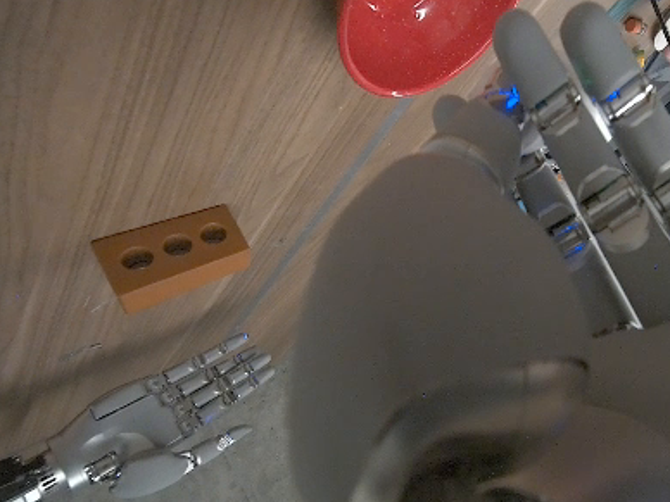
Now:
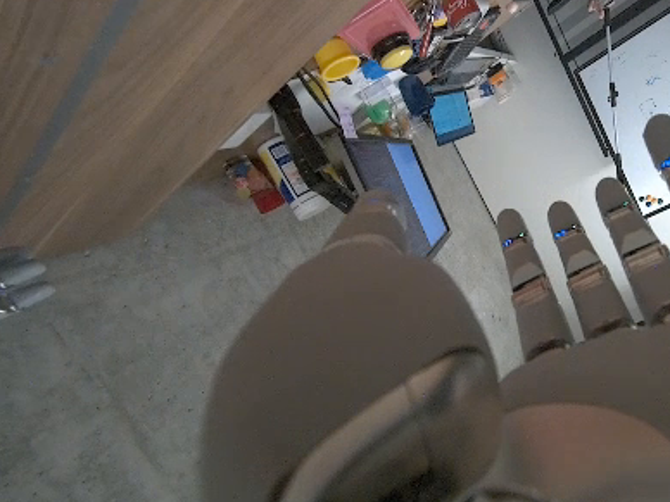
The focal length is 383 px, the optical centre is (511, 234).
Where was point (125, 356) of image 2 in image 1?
[271, 475]
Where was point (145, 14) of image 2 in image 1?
[340, 201]
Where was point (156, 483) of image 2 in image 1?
out of view
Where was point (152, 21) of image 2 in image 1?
[342, 204]
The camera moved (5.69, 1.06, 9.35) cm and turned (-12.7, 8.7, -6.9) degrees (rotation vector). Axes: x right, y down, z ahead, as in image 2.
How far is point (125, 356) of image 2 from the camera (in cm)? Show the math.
In image 1: (271, 475)
Lens distortion: small, but non-square pixels can throw off triangulation
Depth by eye ~ 82.3 cm
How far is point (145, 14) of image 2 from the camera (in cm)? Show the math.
In image 1: (340, 201)
Lens distortion: small, but non-square pixels can throw off triangulation
Depth by eye ~ 37.9 cm
